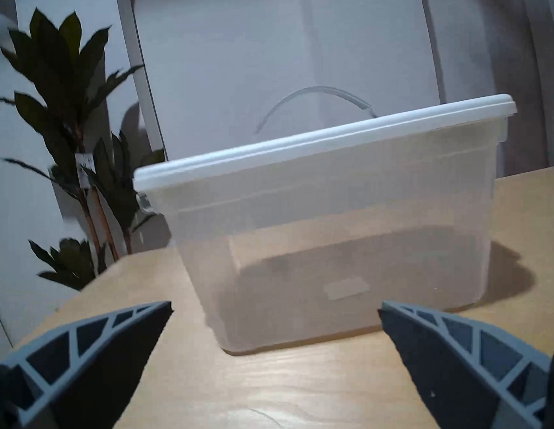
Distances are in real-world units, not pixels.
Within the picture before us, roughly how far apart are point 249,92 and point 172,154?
1.567ft

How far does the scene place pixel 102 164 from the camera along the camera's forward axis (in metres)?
1.186

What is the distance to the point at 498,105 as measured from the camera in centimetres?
19.1

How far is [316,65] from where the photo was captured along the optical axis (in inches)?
57.93

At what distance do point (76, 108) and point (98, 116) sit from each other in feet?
0.669

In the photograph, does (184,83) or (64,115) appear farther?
(184,83)

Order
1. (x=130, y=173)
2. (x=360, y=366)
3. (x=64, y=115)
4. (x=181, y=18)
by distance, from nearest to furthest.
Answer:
(x=360, y=366) < (x=64, y=115) < (x=130, y=173) < (x=181, y=18)

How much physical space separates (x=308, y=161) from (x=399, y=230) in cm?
8.6

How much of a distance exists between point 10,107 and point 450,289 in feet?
6.507

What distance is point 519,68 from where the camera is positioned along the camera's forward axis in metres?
1.527

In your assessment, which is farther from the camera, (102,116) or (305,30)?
(305,30)

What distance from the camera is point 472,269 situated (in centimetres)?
24.0

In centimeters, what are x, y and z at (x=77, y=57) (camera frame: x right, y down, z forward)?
(-68.5, -53.9, 99.1)

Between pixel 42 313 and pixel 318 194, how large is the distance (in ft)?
6.664

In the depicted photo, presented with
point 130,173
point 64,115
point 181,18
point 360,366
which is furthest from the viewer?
point 181,18

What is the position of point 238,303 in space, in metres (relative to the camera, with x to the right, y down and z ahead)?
(-0.031, 0.071, 0.247)

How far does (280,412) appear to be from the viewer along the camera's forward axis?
0.193m

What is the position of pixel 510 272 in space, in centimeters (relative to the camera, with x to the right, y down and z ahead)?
(22.5, 5.6, 27.8)

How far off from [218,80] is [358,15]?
0.690 meters

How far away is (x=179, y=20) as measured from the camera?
1406 millimetres

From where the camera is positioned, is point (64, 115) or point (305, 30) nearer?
point (64, 115)

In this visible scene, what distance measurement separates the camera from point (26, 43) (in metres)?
0.873

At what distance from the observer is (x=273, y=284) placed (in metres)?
0.241
